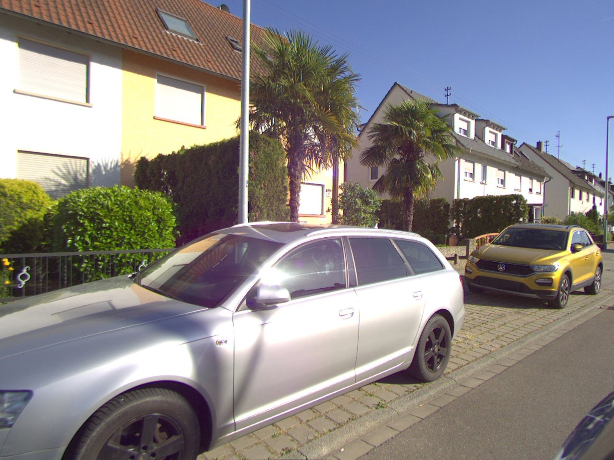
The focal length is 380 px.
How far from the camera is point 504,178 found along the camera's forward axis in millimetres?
30240

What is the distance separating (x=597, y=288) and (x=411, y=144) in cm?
639

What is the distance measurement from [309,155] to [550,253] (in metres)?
6.14

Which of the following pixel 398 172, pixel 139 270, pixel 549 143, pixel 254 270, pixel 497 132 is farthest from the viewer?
pixel 549 143

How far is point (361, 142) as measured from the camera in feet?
27.7

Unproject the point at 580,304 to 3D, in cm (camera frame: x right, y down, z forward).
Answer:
(535, 141, 769)

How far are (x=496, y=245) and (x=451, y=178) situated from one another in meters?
17.4

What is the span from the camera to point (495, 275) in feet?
25.0

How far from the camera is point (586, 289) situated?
9323 mm

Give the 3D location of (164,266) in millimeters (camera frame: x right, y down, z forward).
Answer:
(-1145, 282, 3024)

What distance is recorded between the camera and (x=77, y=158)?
10018 mm

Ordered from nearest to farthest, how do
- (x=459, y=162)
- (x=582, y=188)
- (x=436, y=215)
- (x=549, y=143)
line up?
(x=436, y=215)
(x=459, y=162)
(x=582, y=188)
(x=549, y=143)

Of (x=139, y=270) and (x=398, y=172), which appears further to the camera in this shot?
(x=398, y=172)

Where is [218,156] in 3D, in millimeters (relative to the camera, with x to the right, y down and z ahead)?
(-1656, -1303, 6999)

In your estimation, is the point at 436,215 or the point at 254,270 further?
the point at 436,215

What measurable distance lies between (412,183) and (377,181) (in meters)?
1.47

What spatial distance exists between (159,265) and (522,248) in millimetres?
7142

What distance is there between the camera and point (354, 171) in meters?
30.2

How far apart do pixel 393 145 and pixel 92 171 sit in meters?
9.58

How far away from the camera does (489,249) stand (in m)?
8.06

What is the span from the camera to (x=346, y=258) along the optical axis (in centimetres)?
321

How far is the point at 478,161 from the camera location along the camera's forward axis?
26337mm

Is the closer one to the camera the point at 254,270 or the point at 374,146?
the point at 254,270
